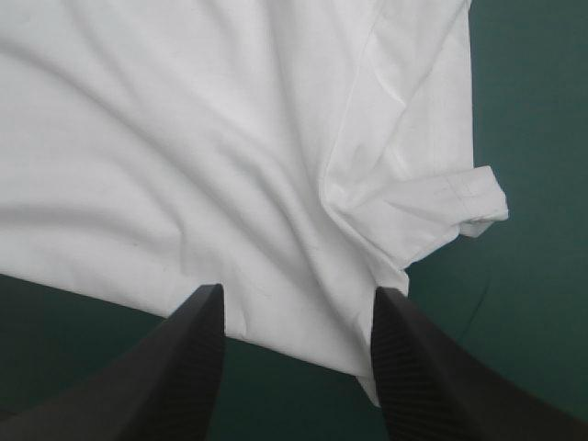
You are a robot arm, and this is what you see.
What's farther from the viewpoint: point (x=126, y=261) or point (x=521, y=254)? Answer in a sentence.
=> That would be point (x=126, y=261).
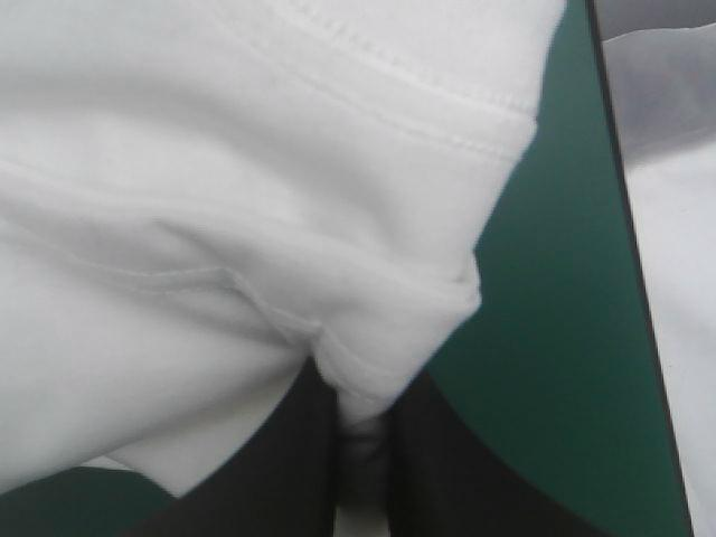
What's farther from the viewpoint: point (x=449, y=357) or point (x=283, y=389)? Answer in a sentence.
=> That would be point (x=449, y=357).
